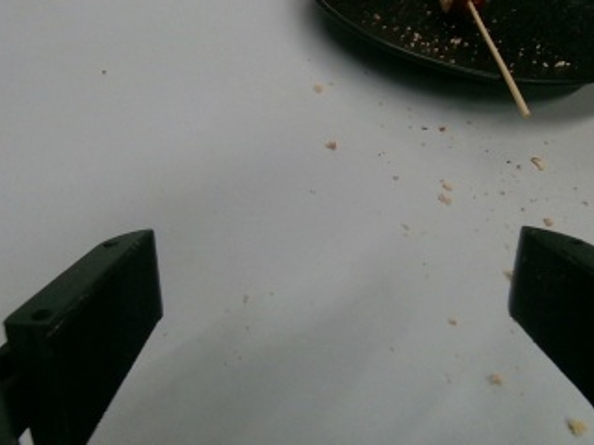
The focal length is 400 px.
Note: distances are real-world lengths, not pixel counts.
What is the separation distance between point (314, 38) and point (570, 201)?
6.30 inches

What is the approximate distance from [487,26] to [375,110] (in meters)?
0.112

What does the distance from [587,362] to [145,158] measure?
160 millimetres

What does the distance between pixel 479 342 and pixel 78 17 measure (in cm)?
26.2

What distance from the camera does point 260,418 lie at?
0.114 m

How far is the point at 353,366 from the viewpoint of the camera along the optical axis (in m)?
0.125

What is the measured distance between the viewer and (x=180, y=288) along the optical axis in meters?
0.136

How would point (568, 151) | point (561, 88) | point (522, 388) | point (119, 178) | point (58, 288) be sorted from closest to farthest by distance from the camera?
1. point (58, 288)
2. point (522, 388)
3. point (119, 178)
4. point (568, 151)
5. point (561, 88)

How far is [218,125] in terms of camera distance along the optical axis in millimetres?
185

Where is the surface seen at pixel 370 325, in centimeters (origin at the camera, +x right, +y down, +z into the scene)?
(2.4, 3.4, 13.4)

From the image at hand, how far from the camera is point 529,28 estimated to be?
0.249m

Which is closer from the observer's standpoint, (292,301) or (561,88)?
(292,301)

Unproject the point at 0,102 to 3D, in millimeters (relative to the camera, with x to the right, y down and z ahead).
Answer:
(-136, -55, 182)

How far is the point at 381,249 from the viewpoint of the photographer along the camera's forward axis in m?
0.152

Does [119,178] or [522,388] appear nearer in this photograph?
[522,388]

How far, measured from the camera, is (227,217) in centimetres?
15.5

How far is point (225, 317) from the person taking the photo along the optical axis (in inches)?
5.15

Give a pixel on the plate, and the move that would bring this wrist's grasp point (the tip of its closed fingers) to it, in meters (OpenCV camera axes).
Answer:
(567, 41), offset (0.152, -0.115, 0.125)
